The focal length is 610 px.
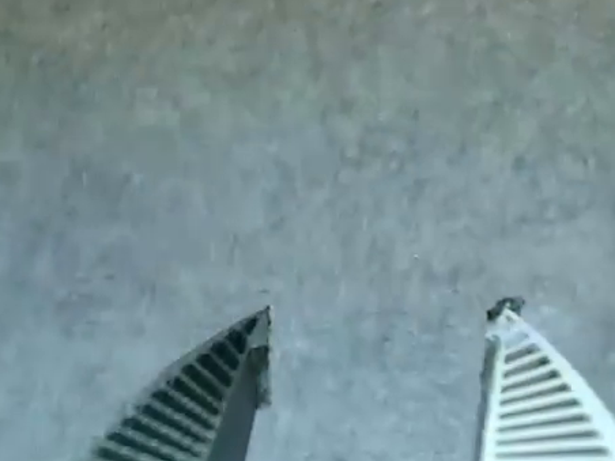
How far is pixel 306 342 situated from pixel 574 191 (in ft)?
0.45

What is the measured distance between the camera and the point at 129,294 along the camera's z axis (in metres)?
0.30

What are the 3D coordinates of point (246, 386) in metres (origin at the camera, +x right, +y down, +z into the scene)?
(-0.011, 0.029, 0.114)

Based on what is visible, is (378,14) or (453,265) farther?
(378,14)

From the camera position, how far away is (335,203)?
29.2 cm

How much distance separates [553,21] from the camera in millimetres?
293

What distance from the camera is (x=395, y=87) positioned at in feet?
0.98

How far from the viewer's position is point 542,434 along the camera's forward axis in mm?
90

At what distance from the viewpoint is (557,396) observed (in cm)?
9.8

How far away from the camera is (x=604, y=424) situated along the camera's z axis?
91 mm

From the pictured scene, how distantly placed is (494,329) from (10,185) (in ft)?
0.95

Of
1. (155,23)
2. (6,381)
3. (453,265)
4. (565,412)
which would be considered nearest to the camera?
(565,412)

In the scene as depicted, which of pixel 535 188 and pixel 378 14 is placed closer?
pixel 535 188

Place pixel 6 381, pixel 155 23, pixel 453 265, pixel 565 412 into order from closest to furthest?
pixel 565 412 → pixel 453 265 → pixel 6 381 → pixel 155 23

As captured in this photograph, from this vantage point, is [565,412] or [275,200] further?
[275,200]

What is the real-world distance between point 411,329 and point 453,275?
0.101 ft

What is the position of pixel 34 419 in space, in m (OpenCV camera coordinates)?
(-0.133, 0.092, 0.295)

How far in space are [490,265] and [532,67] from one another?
0.313ft

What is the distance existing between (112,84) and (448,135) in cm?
17.8

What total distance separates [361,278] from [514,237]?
7.0 centimetres

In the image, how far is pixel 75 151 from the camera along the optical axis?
324mm

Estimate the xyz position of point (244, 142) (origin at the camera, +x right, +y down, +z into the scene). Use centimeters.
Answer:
(-3.2, -4.4, 30.8)

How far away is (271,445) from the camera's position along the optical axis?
27.3 centimetres
